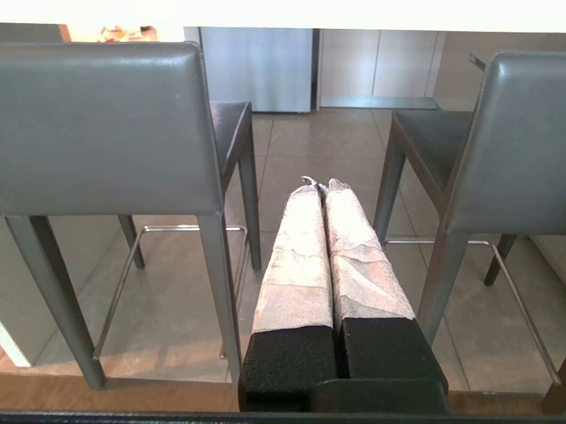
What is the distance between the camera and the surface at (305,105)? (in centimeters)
About 237.1 centimeters from the camera.

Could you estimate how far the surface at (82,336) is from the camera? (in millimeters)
Close to 822 millimeters.

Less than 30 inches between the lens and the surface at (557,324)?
nope

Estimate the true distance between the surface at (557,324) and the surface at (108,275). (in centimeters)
It's about 139.7 centimeters.

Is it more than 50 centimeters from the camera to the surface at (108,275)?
yep

